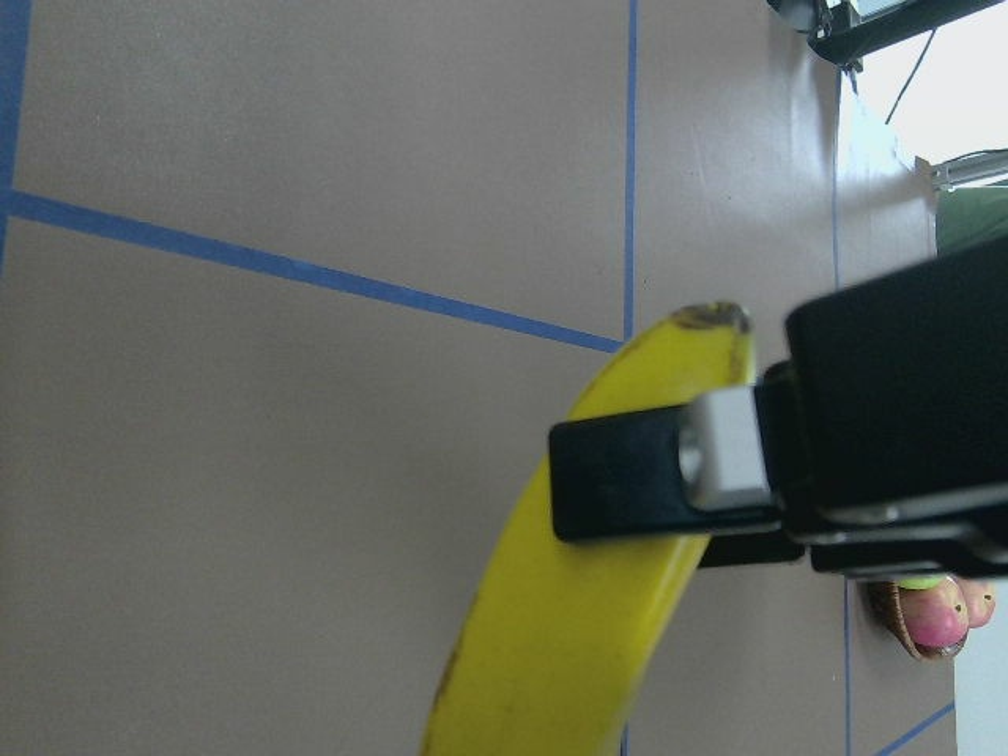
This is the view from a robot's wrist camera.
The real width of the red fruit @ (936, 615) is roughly 70 millimetres.
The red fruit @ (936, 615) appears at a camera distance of 820 millimetres.
